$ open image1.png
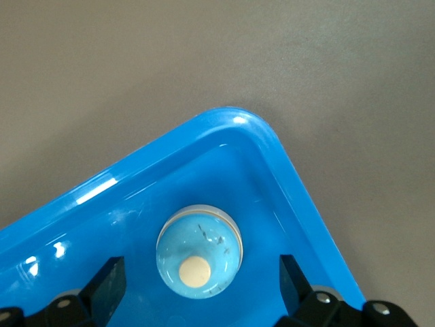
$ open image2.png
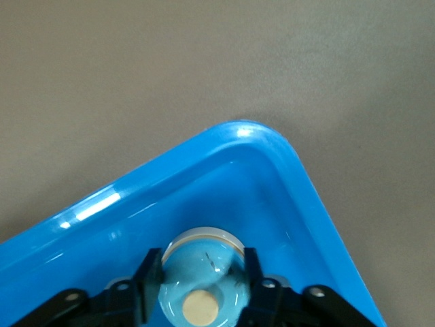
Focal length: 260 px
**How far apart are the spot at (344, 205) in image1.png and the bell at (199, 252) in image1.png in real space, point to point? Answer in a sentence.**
The real-world distance between the spot at (344, 205) in image1.png and the bell at (199, 252) in image1.png is approximately 11.8 cm.

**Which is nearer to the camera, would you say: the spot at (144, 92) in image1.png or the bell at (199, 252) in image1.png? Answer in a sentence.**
Depth-wise, of the spot at (144, 92) in image1.png and the bell at (199, 252) in image1.png, the nearer is the bell at (199, 252) in image1.png.

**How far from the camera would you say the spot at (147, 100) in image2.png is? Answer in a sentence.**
The camera sees the spot at (147, 100) in image2.png at a depth of 18.0 cm.

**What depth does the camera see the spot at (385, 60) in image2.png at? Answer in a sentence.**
From where the picture was taken, the spot at (385, 60) in image2.png is about 17.7 cm away.

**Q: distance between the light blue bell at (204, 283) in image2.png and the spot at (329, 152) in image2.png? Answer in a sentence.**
The Euclidean distance from the light blue bell at (204, 283) in image2.png to the spot at (329, 152) in image2.png measures 11.8 cm.

